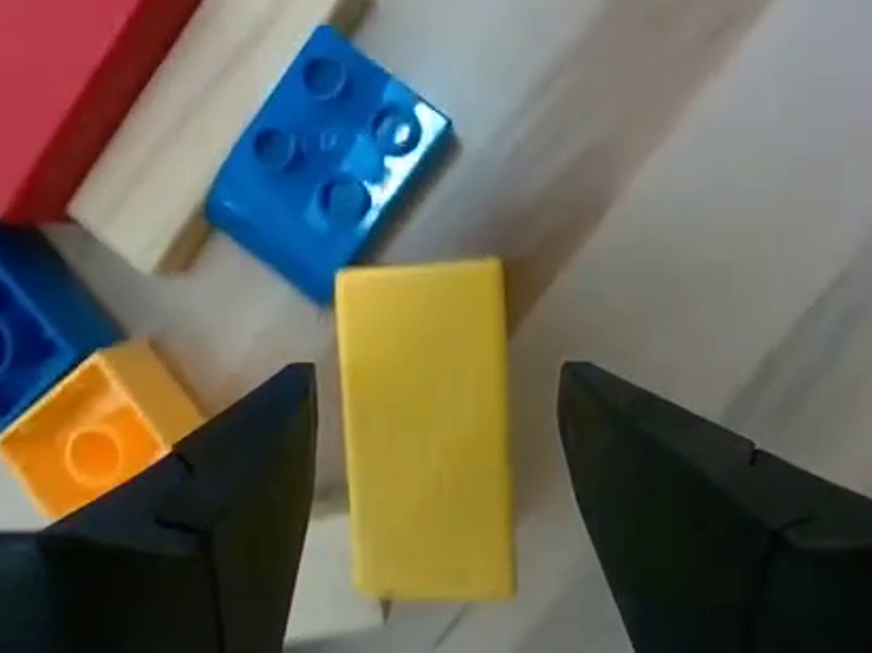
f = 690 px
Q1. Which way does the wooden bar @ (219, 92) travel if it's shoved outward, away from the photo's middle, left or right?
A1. left

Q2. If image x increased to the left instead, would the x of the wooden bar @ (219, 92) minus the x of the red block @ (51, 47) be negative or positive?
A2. negative

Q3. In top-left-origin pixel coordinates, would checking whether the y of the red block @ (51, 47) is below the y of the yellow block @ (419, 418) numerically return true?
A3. yes

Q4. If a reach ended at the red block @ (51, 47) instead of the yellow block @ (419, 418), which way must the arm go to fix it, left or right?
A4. right

